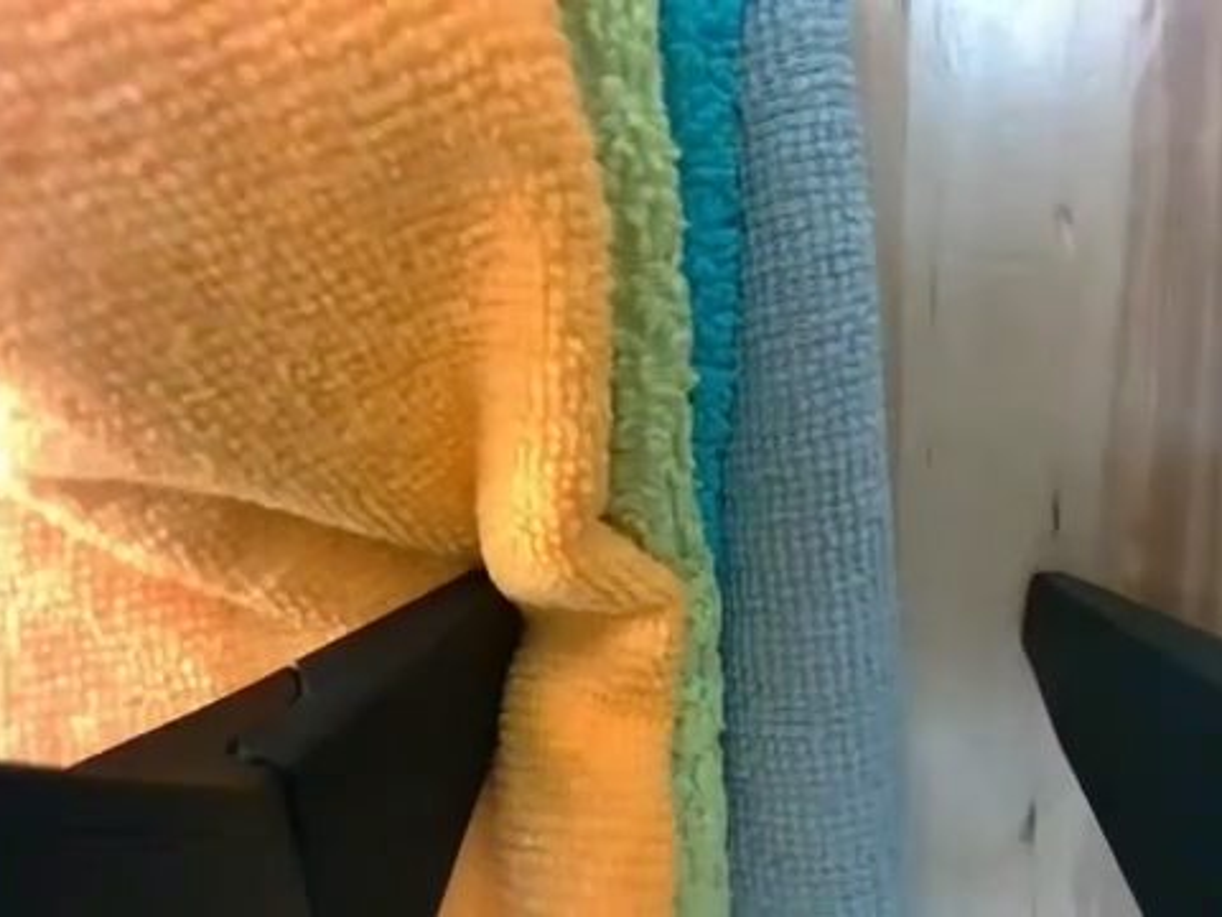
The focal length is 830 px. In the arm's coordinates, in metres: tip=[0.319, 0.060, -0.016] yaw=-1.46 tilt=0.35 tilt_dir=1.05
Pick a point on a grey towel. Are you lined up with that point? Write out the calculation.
Grey towel: pixel (805, 436)
Where the gripper would land: (794, 609)
Error right in the picture ≈ 0.003 m
Error up in the picture ≈ 0.024 m
Picture right, in the arm's axes = (cos(yaw), sin(yaw)) = (cos(-1.46), sin(-1.46)) = (0.111, -0.994)
Picture up, in the arm's axes = (-sin(yaw), cos(yaw)) = (0.994, 0.111)
Move = error right * picture right + error up * picture up = 0.003 * (0.111, -0.994) + 0.024 * (0.994, 0.111) = (0.024, 0.000) m
New position = tip + move = (0.319, 0.060) + (0.024, 0.000) = (0.343, 0.060) m
Length of the move = sqrt(0.024^2 + 0.000^2) = 0.024 m
Lined up (within 0.02 m)? 0.024 >= 0.02, so no
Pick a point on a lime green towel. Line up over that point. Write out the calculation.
Lime green towel: pixel (640, 304)
Where the gripper would land: (794, 609)
Error right in the picture ≈ -0.014 m
Error up in the picture ≈ 0.039 m
Picture right, in the arm's axes = (cos(yaw), sin(yaw)) = (cos(-1.46), sin(-1.46)) = (0.111, -0.994)
Picture up, in the arm's axes = (-sin(yaw), cos(yaw)) = (0.994, 0.111)
Move = error right * picture right + error up * picture up = -0.014 * (0.111, -0.994) + 0.039 * (0.994, 0.111) = (0.037, 0.018) m
New position = tip + move = (0.319, 0.060) + (0.037, 0.018) = (0.356, 0.078) m
Length of the move = sqrt(0.037^2 + 0.018^2) = 0.041 m
Lined up already (within 0.02 m)? 0.041 >= 0.02, so no
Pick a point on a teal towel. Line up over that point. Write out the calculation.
Teal towel: pixel (711, 255)
Where the gripper would land: (794, 609)
Error right in the picture ≈ -0.008 m
Error up in the picture ≈ 0.045 m
Picture right, in the arm's axes = (cos(yaw), sin(yaw)) = (cos(-1.46), sin(-1.46)) = (0.111, -0.994)
Picture up, in the arm's axes = (-sin(yaw), cos(yaw)) = (0.994, 0.111)
Move = error right * picture right + error up * picture up = -0.008 * (0.111, -0.994) + 0.045 * (0.994, 0.111) = (0.044, 0.013) m
New position = tip + move = (0.319, 0.060) + (0.044, 0.013) = (0.363, 0.073) m
Length of the move = sqrt(0.044^2 + 0.013^2) = 0.046 m
Lined up already (within 0.02 m)? 0.046 >= 0.02, so no
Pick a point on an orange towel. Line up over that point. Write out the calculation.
Orange towel: pixel (232, 332)
Where the gripper would land: (794, 609)
Error right in the picture ≈ -0.051 m
Error up in the picture ≈ 0.036 m
Picture right, in the arm's axes = (cos(yaw), sin(yaw)) = (cos(-1.46), sin(-1.46)) = (0.111, -0.994)
Picture up, in the arm's axes = (-sin(yaw), cos(yaw)) = (0.994, 0.111)
Move = error right * picture right + error up * picture up = -0.051 * (0.111, -0.994) + 0.036 * (0.994, 0.111) = (0.030, 0.055) m
New position = tip + move = (0.319, 0.060) + (0.030, 0.055) = (0.349, 0.115) m
Length of the move = sqrt(0.030^2 + 0.055^2) = 0.063 m
Lined up already (within 0.02 m)? 0.063 >= 0.02, so no
